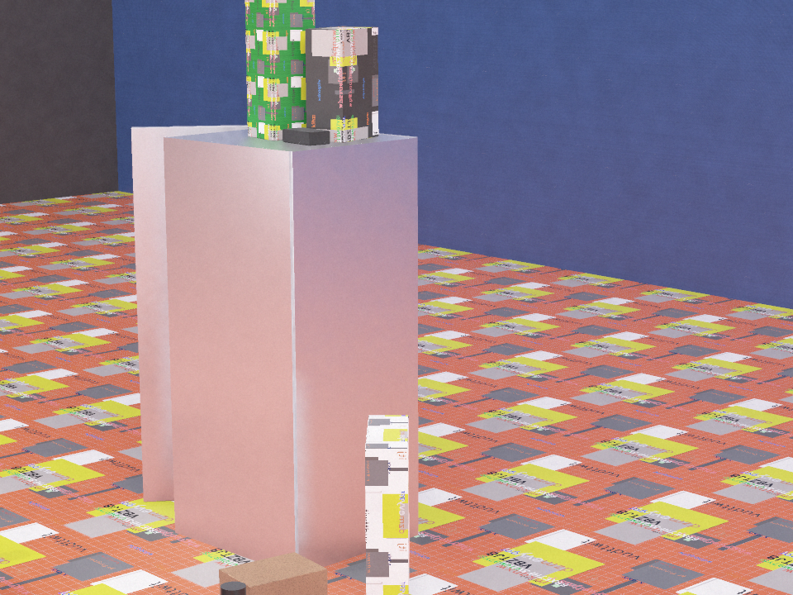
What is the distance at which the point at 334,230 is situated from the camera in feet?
7.955

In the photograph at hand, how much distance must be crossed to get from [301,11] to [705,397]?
1.336 meters

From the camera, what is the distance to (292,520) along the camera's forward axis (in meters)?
2.454

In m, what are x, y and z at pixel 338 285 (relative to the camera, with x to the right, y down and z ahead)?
(-0.080, -0.016, 2.444)

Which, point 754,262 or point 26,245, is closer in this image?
point 754,262

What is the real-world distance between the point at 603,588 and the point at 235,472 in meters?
0.544

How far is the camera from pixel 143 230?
2706 millimetres

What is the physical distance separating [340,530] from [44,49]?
12.891 ft

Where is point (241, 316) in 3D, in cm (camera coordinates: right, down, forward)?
(-21.5, 2.7, 246.8)

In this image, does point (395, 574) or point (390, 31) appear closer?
point (395, 574)

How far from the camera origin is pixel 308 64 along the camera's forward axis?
2460mm

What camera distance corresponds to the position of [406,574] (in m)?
2.286

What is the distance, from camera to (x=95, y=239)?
531.9 cm

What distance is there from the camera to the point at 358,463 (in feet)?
8.266

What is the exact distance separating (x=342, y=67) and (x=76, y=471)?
92.5cm

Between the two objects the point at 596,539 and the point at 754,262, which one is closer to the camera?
the point at 596,539

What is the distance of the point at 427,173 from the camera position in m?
5.145
